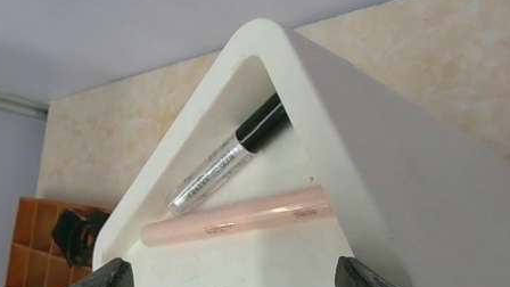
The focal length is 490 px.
**Question:** Determine whether the black cap is within 17 cm of the end-effector fingertips.
**Answer:** yes

